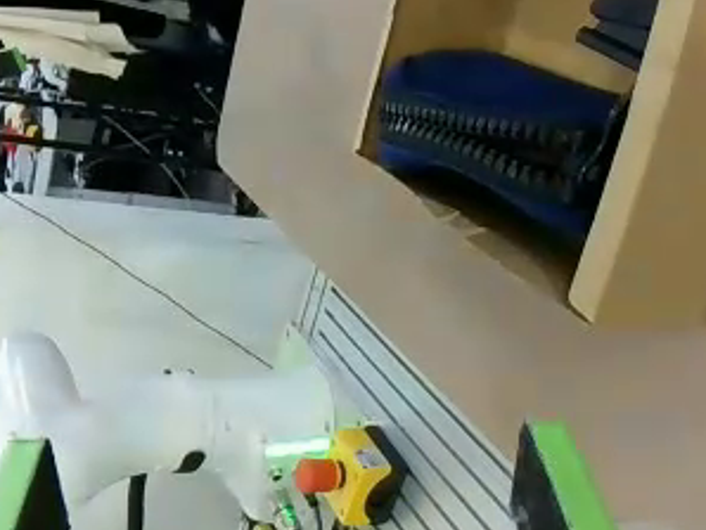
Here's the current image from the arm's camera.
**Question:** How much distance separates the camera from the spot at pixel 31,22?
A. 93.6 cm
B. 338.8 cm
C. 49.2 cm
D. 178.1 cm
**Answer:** D

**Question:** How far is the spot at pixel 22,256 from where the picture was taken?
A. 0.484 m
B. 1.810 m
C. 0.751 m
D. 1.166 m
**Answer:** B

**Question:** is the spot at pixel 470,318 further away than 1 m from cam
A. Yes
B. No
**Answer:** B

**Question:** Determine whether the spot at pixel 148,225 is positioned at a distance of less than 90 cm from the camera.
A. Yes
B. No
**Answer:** B

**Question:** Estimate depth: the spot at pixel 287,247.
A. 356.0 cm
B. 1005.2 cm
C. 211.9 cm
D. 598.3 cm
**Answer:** C

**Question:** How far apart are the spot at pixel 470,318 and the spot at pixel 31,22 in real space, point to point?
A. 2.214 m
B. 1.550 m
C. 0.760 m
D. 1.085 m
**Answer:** B

